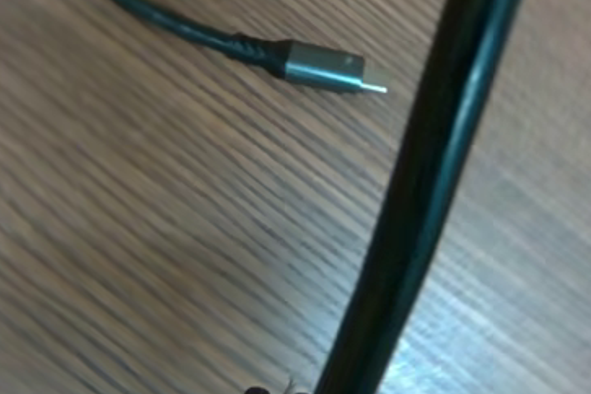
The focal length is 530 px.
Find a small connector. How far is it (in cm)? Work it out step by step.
Pixel: (323, 67)
Endpoints: (285, 60), (382, 79)
Apparent size = √((382 − 285)² + (79 − 60)²) = 99 px
Real size ≈ 2.9 cm
Depth = focal length × real size / apparent size = 530 × 2.9 / 99 = 15.5 cm
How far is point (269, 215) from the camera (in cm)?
14.7
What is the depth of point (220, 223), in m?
0.146
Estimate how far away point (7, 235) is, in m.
0.139
